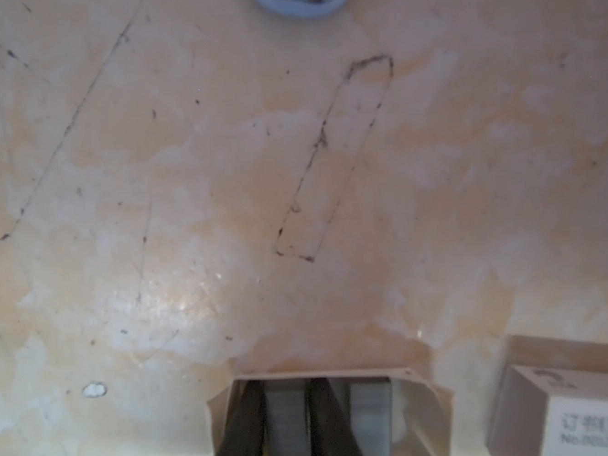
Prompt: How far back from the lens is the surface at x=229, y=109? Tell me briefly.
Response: Roughly 3.2 inches.

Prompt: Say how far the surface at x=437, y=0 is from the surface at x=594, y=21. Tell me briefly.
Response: The distance is about 1.6 inches.

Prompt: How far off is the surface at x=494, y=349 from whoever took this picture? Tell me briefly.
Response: 3.9 inches.

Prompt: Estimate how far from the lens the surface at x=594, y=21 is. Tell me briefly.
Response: About 3.2 inches from the camera.

